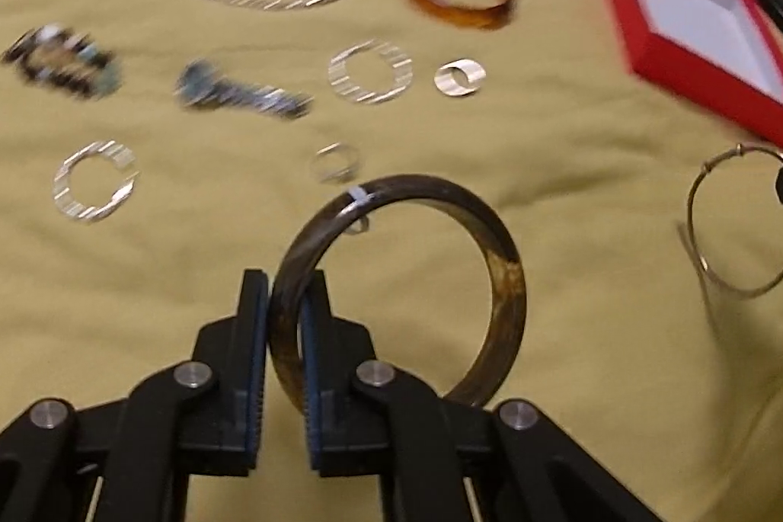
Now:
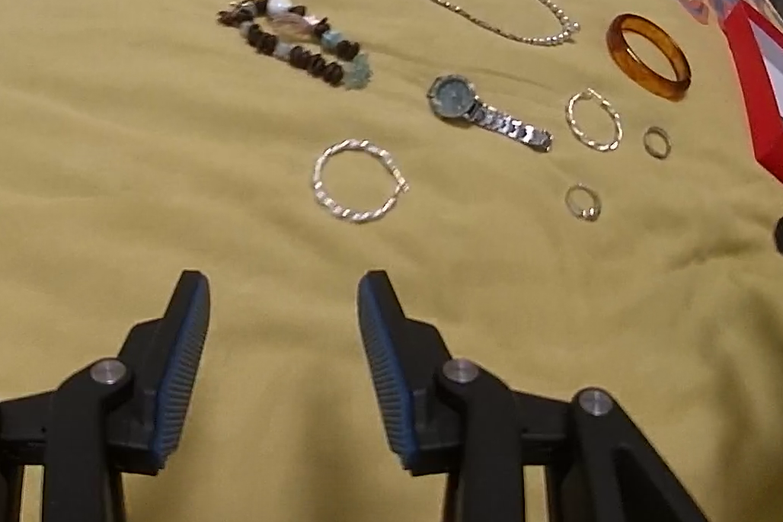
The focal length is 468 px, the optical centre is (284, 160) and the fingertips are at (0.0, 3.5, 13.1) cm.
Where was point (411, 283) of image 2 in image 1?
[137, 271]
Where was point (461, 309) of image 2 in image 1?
[185, 292]
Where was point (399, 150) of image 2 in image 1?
[138, 146]
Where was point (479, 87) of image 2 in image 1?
[226, 67]
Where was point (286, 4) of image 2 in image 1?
[55, 31]
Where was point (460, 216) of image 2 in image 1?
[189, 200]
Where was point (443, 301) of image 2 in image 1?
[167, 286]
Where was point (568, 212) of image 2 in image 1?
[313, 177]
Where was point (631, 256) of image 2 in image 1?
[402, 213]
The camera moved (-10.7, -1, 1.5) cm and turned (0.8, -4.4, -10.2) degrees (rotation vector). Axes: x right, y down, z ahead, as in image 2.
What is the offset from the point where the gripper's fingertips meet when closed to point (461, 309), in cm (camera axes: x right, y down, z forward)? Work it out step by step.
Match in image 1: (185, 292)
Lens distortion: too large to triangulate
Estimated depth ≈ 17.2 cm
Right of the camera ≈ 7.1 cm
Down from the camera ≈ 6.0 cm
Offset = (right, down, depth) - fingertips = (7.1, 6.0, 17.2) - (0.0, 3.5, 13.1) = (7.1, 2.5, 4.1) cm
If I closed now, would that point be between the fingertips? no
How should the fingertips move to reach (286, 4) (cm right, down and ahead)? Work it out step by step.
Match in image 1: (55, 31)
Lens distortion: too large to triangulate
Estimated depth ≈ 25.0 cm
Right of the camera ≈ 0.1 cm
Down from the camera ≈ -8.7 cm
Offset = (right, down, depth) - fingertips = (0.1, -8.7, 25.0) - (0.0, 3.5, 13.1) = (0.1, -12.2, 11.9) cm
If I closed now, would that point be between the fingertips? no
